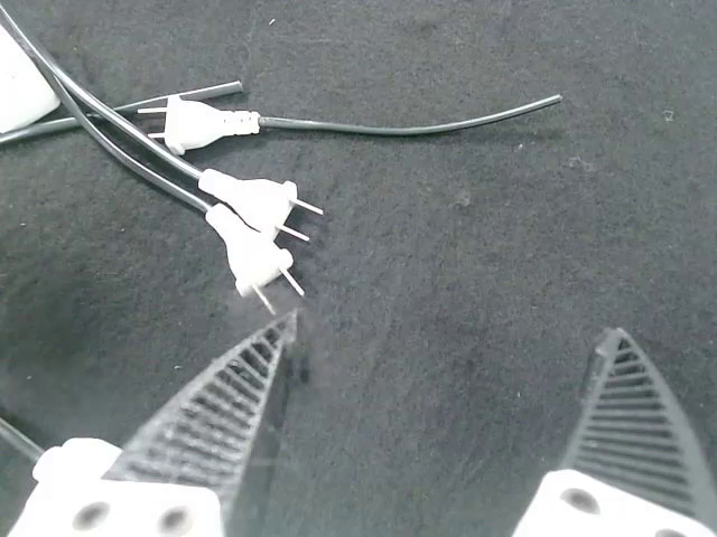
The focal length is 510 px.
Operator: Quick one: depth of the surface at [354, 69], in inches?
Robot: 9.2
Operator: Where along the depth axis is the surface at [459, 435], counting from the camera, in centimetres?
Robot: 18.1
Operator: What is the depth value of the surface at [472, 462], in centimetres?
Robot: 17.8
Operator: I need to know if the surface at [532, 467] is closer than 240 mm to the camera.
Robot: Yes.
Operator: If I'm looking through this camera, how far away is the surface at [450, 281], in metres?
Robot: 0.200
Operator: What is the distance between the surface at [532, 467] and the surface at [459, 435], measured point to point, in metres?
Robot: 0.026
